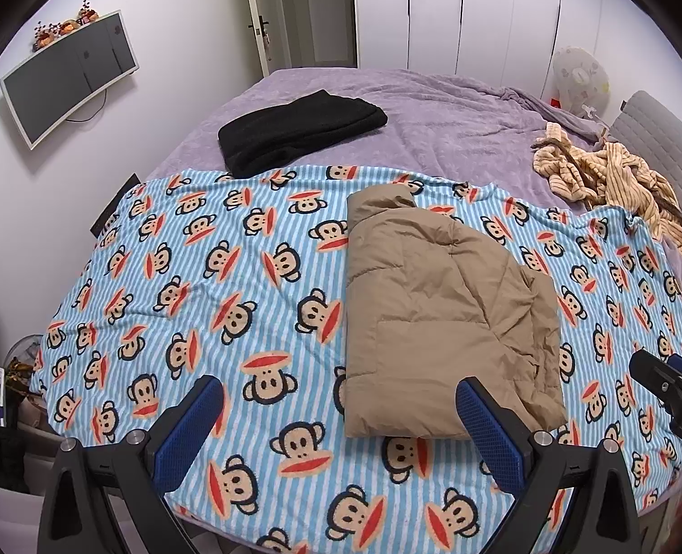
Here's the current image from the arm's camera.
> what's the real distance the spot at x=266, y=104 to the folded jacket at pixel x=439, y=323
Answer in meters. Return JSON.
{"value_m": 1.032}
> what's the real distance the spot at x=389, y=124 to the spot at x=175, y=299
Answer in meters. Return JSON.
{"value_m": 0.757}
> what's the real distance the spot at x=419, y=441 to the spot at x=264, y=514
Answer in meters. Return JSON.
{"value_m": 0.217}
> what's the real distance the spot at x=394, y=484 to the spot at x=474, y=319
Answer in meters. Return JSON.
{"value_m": 0.226}
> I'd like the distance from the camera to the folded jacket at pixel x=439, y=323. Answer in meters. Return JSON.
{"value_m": 0.289}
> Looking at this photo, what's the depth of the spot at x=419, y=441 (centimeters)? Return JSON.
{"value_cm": 30.3}
